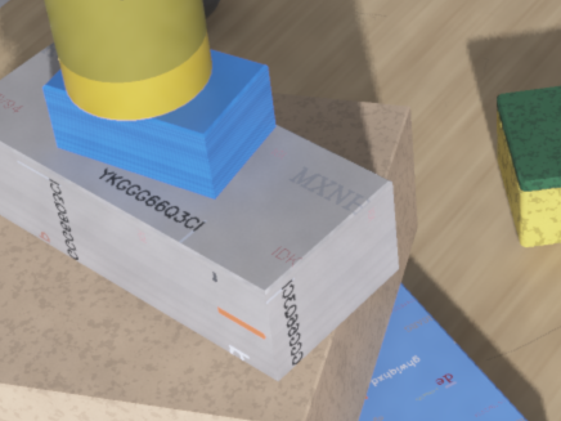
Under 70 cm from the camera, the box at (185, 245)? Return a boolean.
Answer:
true
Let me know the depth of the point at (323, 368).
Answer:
approximately 53.7 cm
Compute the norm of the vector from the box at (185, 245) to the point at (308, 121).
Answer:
approximately 11.6 cm
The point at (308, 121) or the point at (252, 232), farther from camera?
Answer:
the point at (308, 121)
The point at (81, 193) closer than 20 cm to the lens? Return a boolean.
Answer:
false
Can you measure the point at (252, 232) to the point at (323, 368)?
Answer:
approximately 5.0 cm
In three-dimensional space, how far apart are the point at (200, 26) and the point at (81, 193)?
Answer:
approximately 6.9 cm
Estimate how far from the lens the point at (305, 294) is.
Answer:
approximately 52.3 cm
